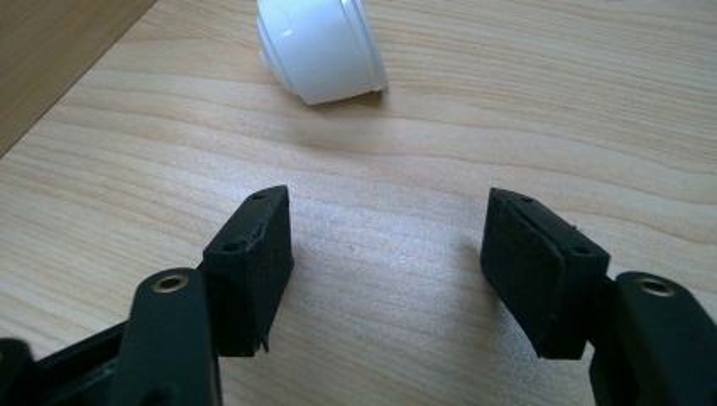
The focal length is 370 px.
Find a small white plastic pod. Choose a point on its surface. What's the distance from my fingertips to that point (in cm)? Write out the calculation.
Where the fingertips would meet: pixel (386, 224), depth ≈ 11.2 cm
Small white plastic pod: pixel (322, 46), depth ≈ 11.6 cm
Forward = object depth - fingertip depth = 11.6 - 11.2 = 0.4 cm
Right of the fingertips ≈ -2.0 cm
Down from the fingertips ≈ -5.6 cm
Total distance = sqrt(forward^2 + right^2 + down^2) = sqrt(0.4^2 + (-2.0)^2 + (-5.6)^2) = 6.0 cm
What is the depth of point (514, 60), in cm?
15.2
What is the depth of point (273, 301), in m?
0.078
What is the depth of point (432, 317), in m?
0.101
